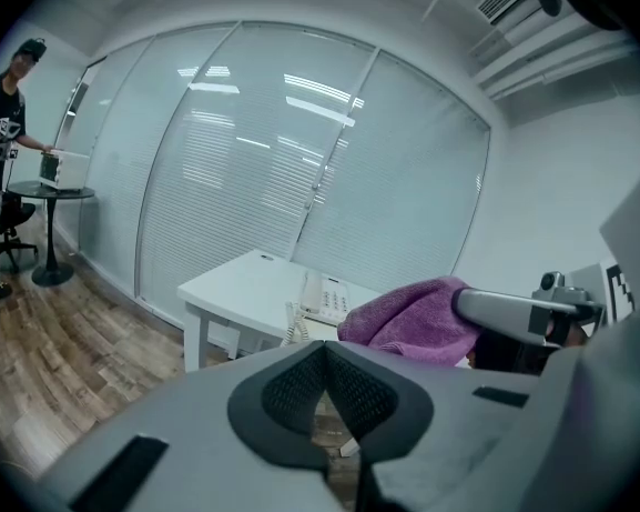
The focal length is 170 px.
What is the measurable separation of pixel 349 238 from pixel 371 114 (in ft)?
2.561

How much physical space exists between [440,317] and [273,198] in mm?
927

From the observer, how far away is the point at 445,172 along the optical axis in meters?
0.901

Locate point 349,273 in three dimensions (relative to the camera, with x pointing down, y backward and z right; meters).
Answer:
(0.107, -0.995, 0.180)

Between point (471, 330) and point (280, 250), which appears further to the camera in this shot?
point (280, 250)

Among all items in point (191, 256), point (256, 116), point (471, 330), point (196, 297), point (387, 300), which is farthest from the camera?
point (191, 256)

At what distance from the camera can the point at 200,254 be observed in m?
0.927

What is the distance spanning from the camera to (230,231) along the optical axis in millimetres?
911

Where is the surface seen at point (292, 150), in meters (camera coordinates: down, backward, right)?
(-0.587, -0.845, -0.157)

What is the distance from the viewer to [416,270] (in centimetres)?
101.2

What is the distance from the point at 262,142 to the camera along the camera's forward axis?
0.830m

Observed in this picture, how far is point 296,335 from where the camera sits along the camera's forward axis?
0.354 m

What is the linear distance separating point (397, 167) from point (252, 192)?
86.3 cm

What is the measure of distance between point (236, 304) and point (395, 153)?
1104 mm

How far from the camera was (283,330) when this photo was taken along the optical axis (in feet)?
1.147

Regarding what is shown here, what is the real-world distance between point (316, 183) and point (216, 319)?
0.779m

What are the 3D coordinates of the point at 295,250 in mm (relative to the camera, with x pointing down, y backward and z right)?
(-32, -956, -140)

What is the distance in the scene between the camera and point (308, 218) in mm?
926

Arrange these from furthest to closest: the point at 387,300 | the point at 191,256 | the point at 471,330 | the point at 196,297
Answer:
1. the point at 191,256
2. the point at 196,297
3. the point at 387,300
4. the point at 471,330

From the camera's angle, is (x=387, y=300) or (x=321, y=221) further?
(x=321, y=221)

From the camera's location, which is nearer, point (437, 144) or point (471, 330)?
point (471, 330)

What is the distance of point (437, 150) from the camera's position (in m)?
0.873

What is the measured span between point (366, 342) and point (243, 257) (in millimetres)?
688
